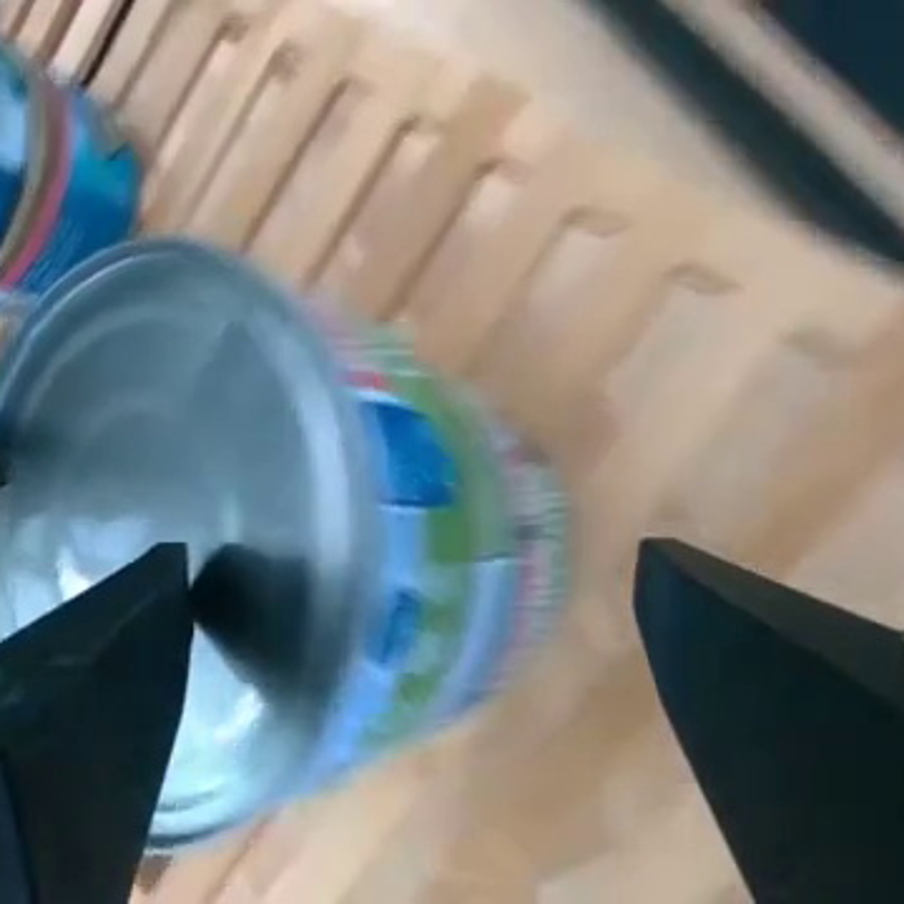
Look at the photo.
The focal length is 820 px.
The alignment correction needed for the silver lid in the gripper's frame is 1.4 inches left and 0.7 inches up.
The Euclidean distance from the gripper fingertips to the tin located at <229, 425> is 1.3 inches.
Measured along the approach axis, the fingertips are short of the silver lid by 0.7 inches.
